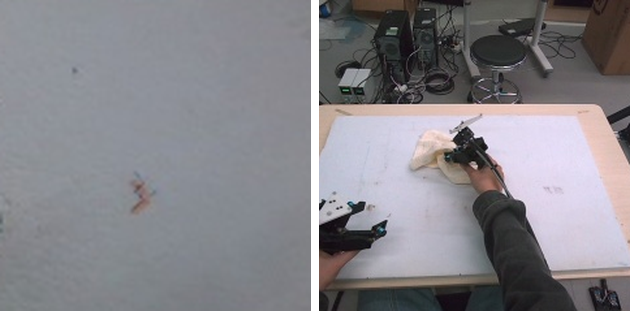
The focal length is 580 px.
Q: Find the depth of the mat at 140,191. Answer in mm.
A: Estimated at 169 mm.
Q: From this vantage point, how far off is pixel 285,197? Answer in mm.
A: 171 mm or so.
Q: Which is farther from the spot the photo was taken from, pixel 52,296 or pixel 248,12?
A: Pixel 248,12 is further away.
Q: Find the depth of pixel 159,89. Answer in mm.
A: About 193 mm from the camera.
Q: distance camera pixel 181,124
Answer in mm.
A: Approximately 185 mm.
